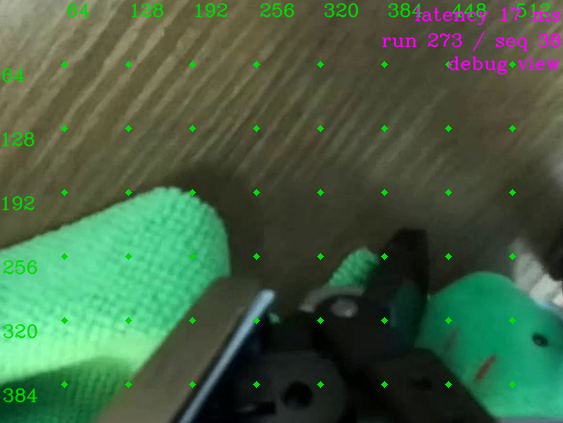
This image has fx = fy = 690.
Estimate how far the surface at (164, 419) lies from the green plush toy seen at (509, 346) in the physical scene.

Looks like 7.5 cm.

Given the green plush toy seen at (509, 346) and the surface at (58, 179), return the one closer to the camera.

The green plush toy seen at (509, 346), I think.

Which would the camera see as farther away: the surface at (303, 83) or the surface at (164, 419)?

The surface at (303, 83) is deeper.

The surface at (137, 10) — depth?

15.3 cm.

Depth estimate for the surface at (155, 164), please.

Somewhere near 16.7 cm.

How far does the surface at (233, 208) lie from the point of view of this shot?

Estimated at 17.0 cm.

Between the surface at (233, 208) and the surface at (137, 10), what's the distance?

It's about 4.9 cm.

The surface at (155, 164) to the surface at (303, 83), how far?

Roughly 4.0 cm.

